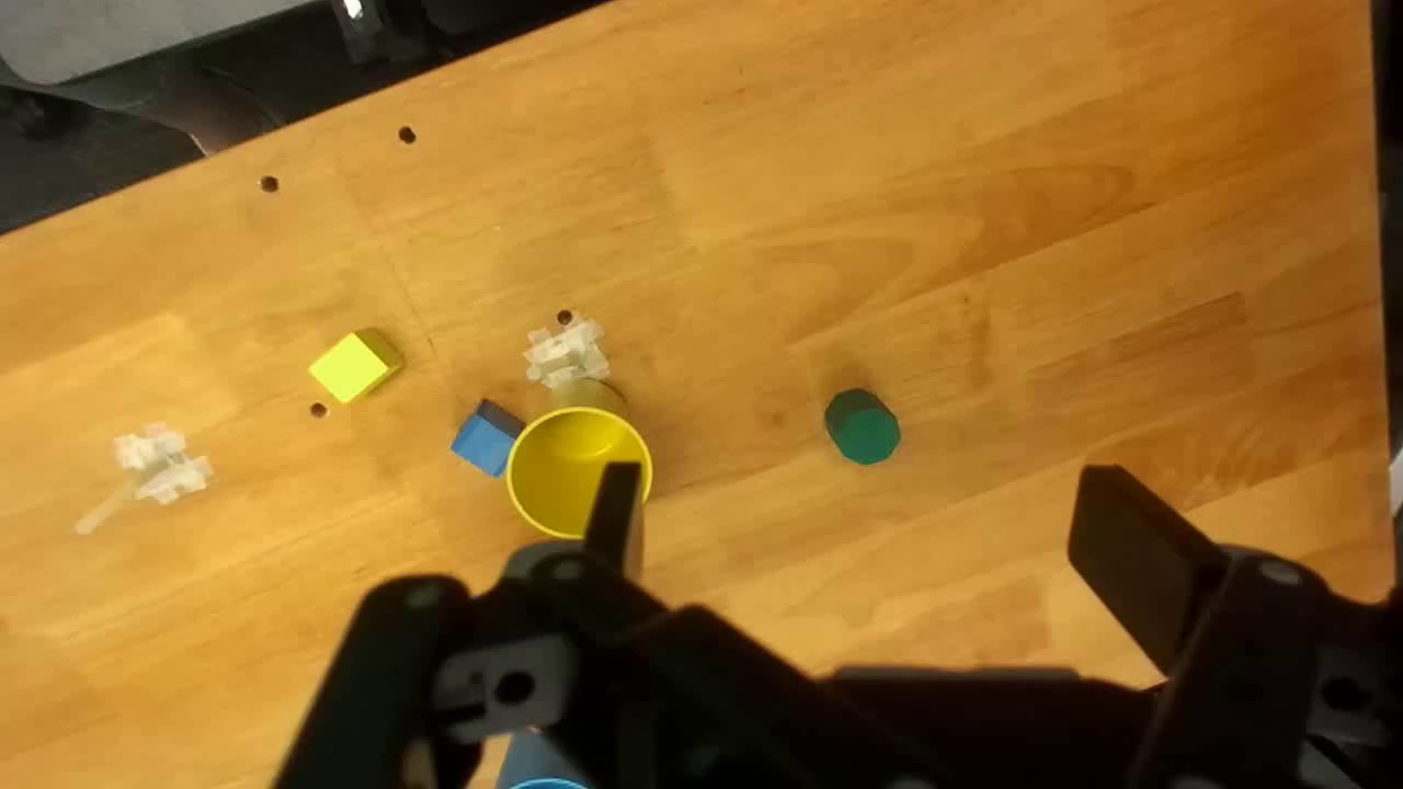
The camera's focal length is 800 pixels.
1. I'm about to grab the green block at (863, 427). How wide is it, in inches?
1.5 inches
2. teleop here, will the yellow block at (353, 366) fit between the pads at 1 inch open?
no
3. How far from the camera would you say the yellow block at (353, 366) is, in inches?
17.9 inches
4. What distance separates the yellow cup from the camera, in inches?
19.2 inches
